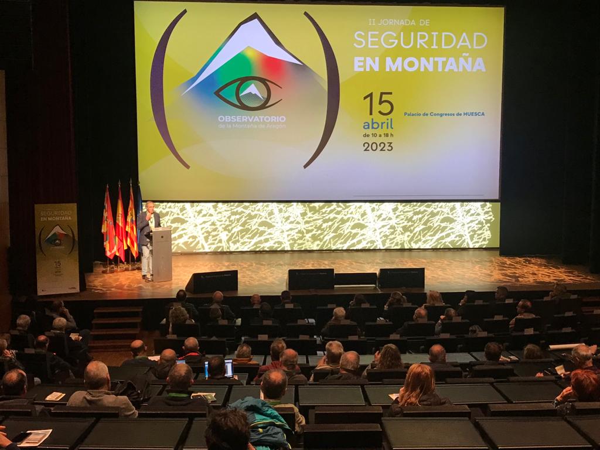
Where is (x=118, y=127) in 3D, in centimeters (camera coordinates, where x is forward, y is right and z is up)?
(1206, -338, 181)

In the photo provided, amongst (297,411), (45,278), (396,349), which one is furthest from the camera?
(45,278)

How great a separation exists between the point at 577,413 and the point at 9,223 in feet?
27.5

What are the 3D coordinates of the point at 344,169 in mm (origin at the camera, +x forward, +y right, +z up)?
(12281, 836, 1046)

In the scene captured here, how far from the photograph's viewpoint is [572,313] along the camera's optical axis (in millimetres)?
7879

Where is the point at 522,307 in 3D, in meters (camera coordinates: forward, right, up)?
(7.73, 2.64, -0.98)

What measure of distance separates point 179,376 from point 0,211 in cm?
650

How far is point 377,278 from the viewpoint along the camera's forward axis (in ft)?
31.5

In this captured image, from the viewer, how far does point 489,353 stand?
18.6 ft

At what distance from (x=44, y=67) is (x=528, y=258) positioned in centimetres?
919

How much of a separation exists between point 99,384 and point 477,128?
1002 centimetres

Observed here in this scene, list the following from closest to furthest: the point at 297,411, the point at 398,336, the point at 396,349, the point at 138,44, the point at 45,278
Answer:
the point at 297,411
the point at 396,349
the point at 398,336
the point at 45,278
the point at 138,44

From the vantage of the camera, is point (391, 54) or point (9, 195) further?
point (391, 54)

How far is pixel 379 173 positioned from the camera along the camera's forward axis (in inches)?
485

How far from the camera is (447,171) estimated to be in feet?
40.8

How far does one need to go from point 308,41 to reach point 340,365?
817 cm

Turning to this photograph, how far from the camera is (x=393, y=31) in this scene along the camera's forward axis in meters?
12.0

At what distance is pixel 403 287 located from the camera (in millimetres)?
9547

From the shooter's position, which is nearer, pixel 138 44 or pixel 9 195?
pixel 9 195

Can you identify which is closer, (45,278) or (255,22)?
(45,278)

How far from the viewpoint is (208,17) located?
11.8 metres

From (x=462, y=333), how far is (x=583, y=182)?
6063mm

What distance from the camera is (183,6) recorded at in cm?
1173
